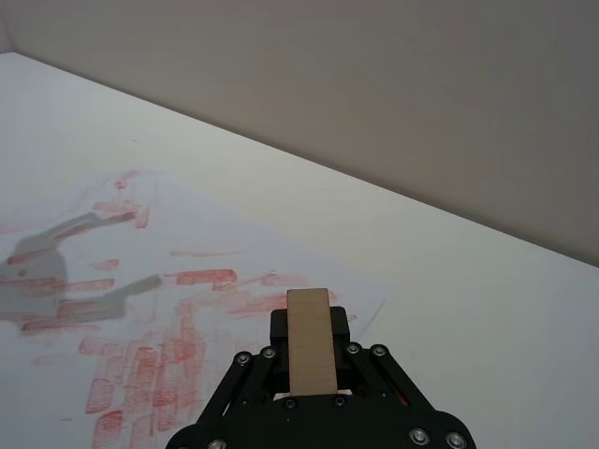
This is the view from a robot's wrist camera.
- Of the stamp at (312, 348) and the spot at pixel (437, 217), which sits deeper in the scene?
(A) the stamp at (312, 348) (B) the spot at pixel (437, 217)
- (B)
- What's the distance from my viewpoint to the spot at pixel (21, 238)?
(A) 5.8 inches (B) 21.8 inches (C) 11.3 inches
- (C)
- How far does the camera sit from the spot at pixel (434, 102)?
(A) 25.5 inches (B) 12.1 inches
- (B)
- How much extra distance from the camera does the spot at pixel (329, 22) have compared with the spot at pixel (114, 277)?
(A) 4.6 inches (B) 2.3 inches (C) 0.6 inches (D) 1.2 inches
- (B)
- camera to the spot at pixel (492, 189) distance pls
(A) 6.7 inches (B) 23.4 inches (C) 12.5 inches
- (C)
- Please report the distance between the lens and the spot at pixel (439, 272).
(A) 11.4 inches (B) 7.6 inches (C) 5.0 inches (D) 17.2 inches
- (A)
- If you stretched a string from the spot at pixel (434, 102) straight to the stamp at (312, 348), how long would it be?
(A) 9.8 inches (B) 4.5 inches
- (A)
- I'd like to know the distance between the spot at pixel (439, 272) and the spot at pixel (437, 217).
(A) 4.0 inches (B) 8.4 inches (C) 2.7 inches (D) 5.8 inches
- (C)
